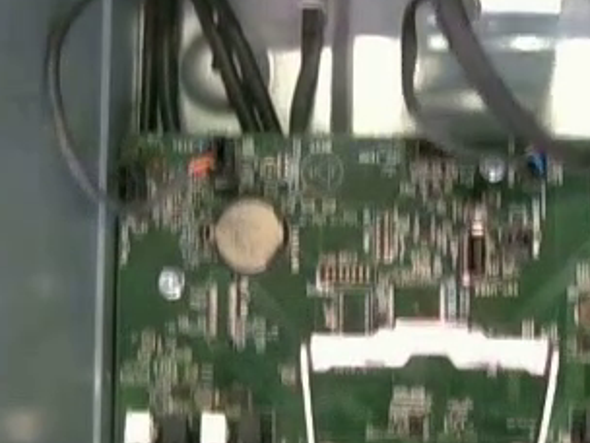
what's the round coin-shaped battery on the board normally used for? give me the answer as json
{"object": "coin cell battery", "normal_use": "keeping the clock and settings powered when the main power is off"}
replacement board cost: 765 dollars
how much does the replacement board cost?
765 dollars
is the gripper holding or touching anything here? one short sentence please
no gripper can be seen in the photo, and nothing is visibly being held.
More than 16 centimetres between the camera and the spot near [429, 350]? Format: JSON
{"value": true}
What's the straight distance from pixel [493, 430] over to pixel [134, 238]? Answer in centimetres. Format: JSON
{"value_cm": 12.0}
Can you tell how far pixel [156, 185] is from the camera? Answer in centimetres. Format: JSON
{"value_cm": 23.7}
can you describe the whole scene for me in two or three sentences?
it's a blurry view of a green circuit board covered in small components, with a round silvery disc near the upper left and a bright white or silvery frame toward the lower right. dark cables run across the top in front of shiny metal, and there's a plain grey surface along the left side.
